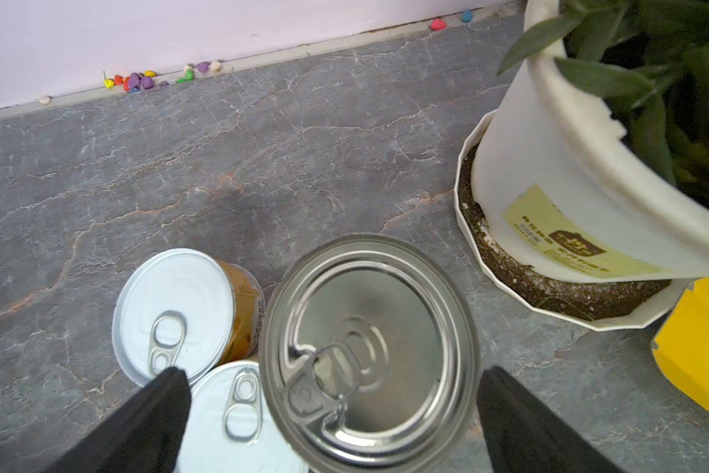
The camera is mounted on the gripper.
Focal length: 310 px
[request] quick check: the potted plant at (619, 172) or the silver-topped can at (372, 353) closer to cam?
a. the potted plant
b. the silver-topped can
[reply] a
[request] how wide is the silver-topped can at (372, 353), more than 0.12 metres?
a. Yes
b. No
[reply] b
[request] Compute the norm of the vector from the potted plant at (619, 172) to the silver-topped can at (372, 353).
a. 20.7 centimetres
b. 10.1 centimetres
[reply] b
